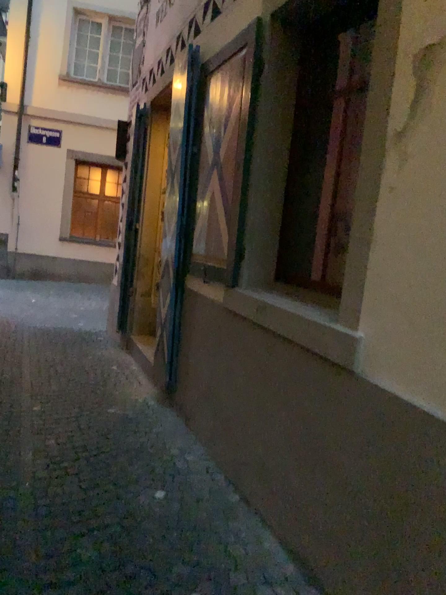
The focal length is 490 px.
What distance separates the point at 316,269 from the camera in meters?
2.65

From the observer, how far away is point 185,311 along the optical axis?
371cm

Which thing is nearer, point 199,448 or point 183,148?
point 199,448

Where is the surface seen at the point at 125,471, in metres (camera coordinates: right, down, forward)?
(-0.55, 1.02, 2.79)

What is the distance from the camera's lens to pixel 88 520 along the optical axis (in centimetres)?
228

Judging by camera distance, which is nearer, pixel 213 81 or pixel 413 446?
pixel 413 446

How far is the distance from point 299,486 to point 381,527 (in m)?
0.53

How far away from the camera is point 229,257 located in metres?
2.95

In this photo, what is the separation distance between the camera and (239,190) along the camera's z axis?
292 cm

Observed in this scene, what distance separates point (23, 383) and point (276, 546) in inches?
108

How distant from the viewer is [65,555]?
203 centimetres

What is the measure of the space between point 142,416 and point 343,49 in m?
2.72

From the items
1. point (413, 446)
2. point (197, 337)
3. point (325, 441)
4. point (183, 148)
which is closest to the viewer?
point (413, 446)

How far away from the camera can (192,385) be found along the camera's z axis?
3508 millimetres

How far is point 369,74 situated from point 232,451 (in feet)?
6.69

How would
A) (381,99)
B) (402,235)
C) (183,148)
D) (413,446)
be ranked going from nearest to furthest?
(413,446) → (402,235) → (381,99) → (183,148)

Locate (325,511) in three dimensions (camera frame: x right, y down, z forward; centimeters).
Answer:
(41, 87, 196)

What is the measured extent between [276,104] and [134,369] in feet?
10.1

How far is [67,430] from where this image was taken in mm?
3307

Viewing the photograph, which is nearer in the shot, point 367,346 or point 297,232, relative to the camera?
point 367,346

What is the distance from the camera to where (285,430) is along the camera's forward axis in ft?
7.50

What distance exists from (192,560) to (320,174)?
196cm

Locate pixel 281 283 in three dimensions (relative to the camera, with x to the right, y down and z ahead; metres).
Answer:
(0.34, -0.04, 2.88)
